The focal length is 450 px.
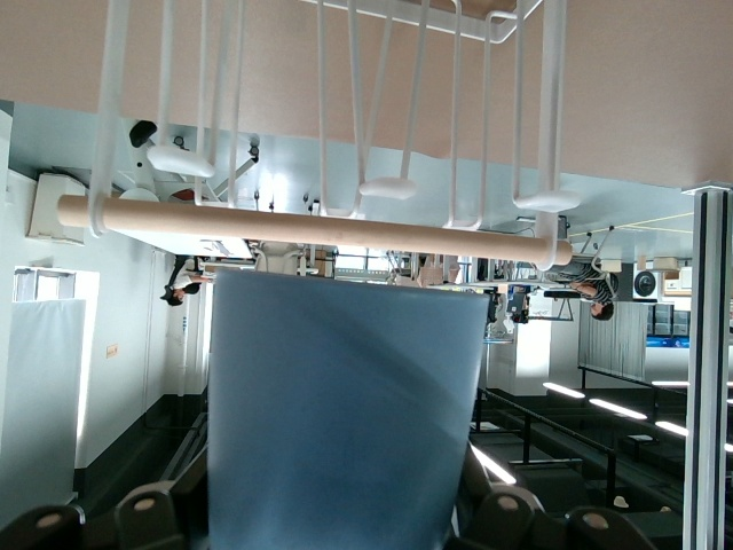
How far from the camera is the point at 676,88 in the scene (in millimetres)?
398

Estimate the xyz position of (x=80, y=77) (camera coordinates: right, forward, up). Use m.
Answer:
(-0.282, 0.428, 0.197)

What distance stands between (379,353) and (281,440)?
0.112 ft

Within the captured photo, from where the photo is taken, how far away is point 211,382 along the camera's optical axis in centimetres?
11.8

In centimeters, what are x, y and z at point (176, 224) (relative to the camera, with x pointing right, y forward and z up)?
(-8.5, 19.5, 2.5)

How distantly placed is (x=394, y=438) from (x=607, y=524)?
0.052m

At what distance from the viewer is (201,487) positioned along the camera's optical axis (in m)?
0.125

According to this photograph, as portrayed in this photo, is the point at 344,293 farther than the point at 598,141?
No

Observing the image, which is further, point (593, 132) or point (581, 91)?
point (593, 132)

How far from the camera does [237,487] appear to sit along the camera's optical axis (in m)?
0.118

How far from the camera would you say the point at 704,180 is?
0.681 metres

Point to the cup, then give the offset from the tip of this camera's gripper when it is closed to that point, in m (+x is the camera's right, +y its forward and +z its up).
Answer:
[345, 413], offset (0.004, -0.050, 0.028)

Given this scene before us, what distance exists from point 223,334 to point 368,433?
0.045 m

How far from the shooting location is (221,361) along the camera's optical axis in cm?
11.4

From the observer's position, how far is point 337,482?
0.382 ft

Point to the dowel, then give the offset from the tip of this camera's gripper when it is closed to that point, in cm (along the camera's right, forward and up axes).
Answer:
(309, 229), offset (-1.8, 4.7, 8.6)

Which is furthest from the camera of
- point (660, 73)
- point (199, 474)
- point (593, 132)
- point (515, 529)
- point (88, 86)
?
point (593, 132)

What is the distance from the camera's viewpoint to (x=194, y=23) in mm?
329
